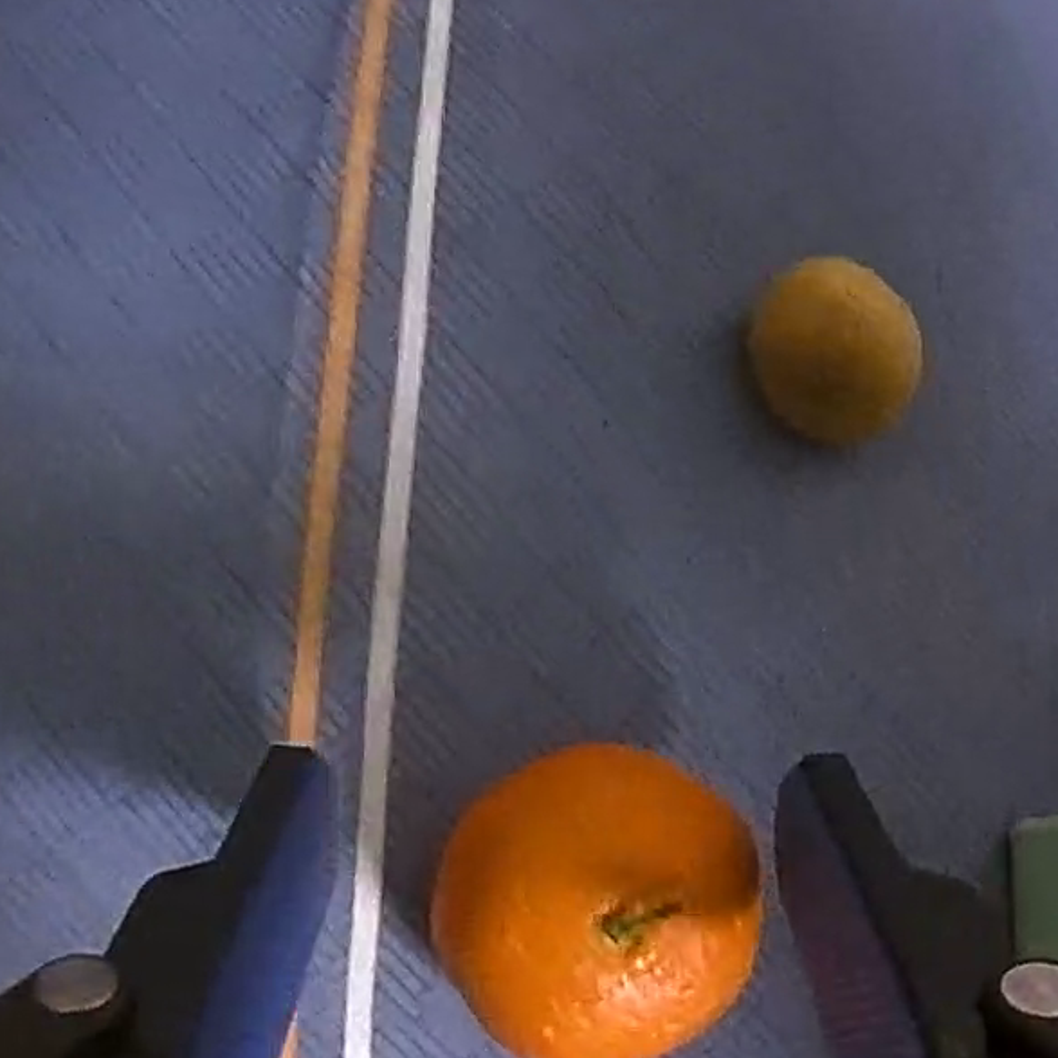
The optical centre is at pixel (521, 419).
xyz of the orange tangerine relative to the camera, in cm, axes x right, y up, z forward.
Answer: (0.6, -4.4, 11.0)
